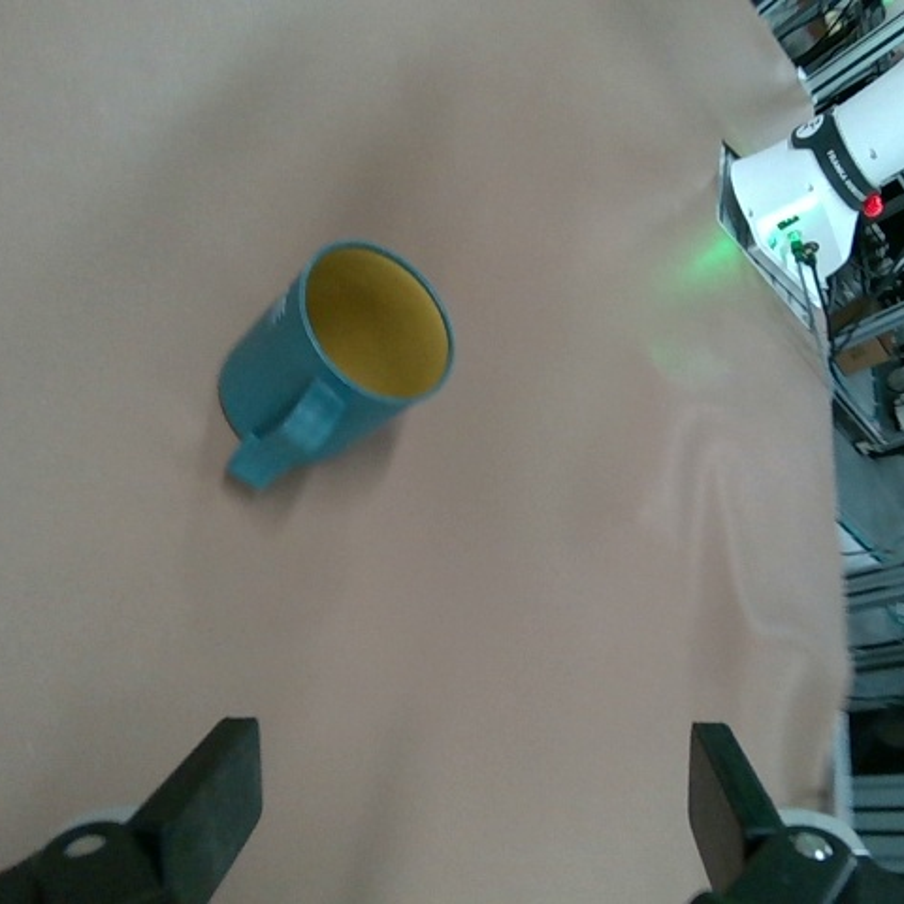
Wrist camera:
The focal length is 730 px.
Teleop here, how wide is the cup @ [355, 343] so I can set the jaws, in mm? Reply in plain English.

The width of the cup @ [355, 343] is 71mm.

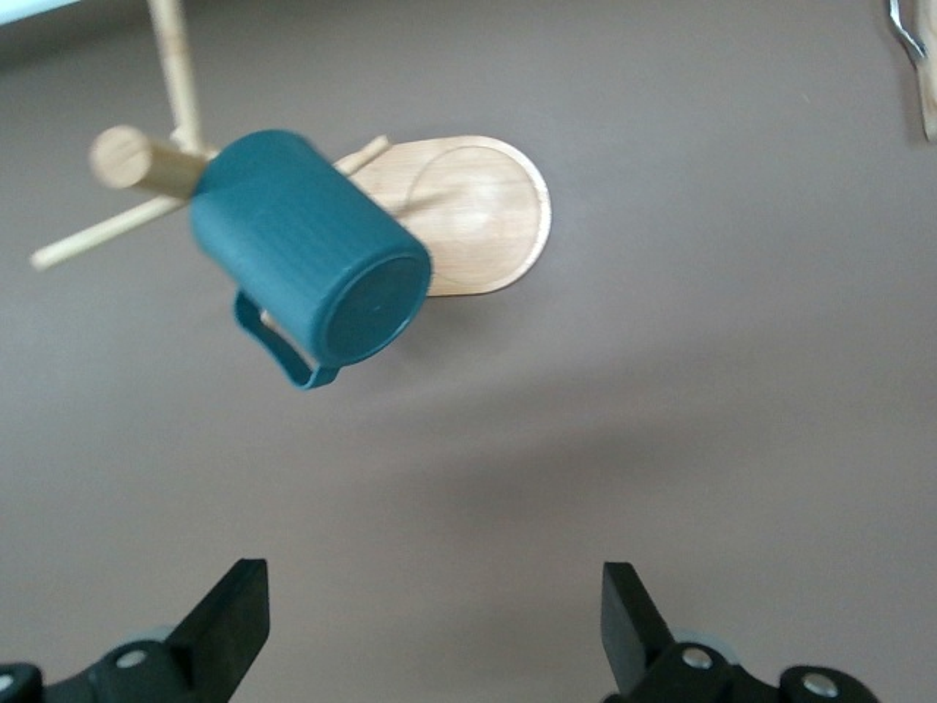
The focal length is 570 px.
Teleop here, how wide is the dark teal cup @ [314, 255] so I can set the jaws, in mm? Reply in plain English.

The width of the dark teal cup @ [314, 255] is 121mm.

